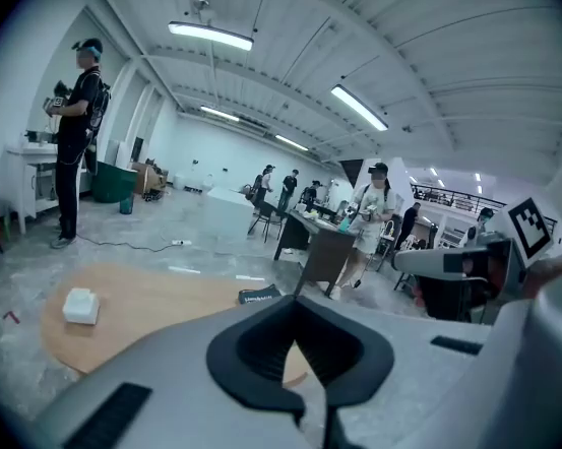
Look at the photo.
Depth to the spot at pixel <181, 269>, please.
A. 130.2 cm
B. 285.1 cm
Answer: A
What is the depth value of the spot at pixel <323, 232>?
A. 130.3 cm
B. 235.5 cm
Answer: A
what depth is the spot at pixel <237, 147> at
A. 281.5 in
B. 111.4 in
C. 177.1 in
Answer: C
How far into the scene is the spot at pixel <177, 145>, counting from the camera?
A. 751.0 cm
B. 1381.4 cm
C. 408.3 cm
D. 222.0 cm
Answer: C
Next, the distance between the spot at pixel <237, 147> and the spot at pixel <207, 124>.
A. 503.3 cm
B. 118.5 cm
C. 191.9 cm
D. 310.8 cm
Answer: B
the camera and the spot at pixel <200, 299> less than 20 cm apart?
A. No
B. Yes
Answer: A
